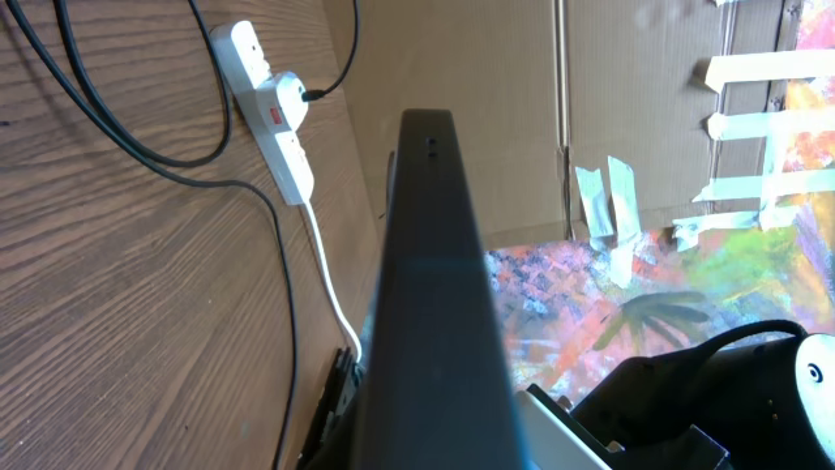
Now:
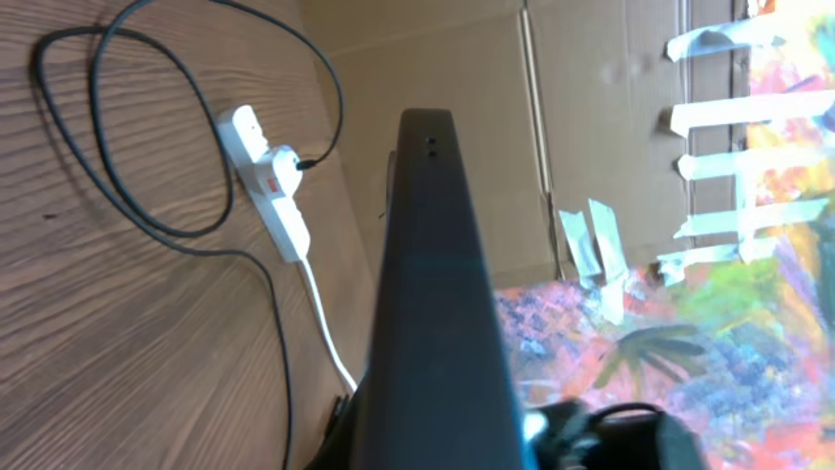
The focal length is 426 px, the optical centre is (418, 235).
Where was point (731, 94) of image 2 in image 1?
[775, 47]
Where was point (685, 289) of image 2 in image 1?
[697, 255]
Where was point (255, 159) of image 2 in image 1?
[255, 85]
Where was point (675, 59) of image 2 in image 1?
[719, 3]
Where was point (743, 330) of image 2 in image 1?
[750, 300]
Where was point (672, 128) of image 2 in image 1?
[706, 82]
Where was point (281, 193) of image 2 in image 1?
[285, 126]
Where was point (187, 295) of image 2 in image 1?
[178, 233]
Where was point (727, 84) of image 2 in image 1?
[773, 34]
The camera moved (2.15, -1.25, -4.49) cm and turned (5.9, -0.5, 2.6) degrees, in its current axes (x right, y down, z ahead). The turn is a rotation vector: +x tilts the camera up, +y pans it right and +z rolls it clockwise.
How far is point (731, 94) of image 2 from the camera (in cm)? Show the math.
Same point in image 1: (775, 47)
Lens distortion: small
Corrected for the turn = (775, 47) rotated by (-5.9, 0.5, -2.6) degrees = (759, 81)
Shift in x = 759 - 731 = 28 px
Pixels from centre = 759 - 418 = 341 px
Depth = (focal length · move right - pixels from centre · move ahead) / shift = (426 · 2.15 - 341 · (-4.49)) / 28 = (915.9 - (-1531.09)) / 28 = 2446.99 / 28 = 87.4 cm
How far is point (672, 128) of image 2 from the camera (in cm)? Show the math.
Same point in image 1: (706, 82)
Lens distortion: small
Corrected for the turn = (706, 82) rotated by (-5.9, 0.5, -2.6) degrees = (696, 117)
Shift in x = 696 - 672 = 24 px
Pixels from centre = 696 - 418 = 278 px
Depth = (focal length · move right - pixels from centre · move ahead) / shift = (426 · 2.15 - 278 · (-4.49)) / 24 = (915.9 - (-1248.22)) / 24 = 2164.12 / 24 = 90.2 cm
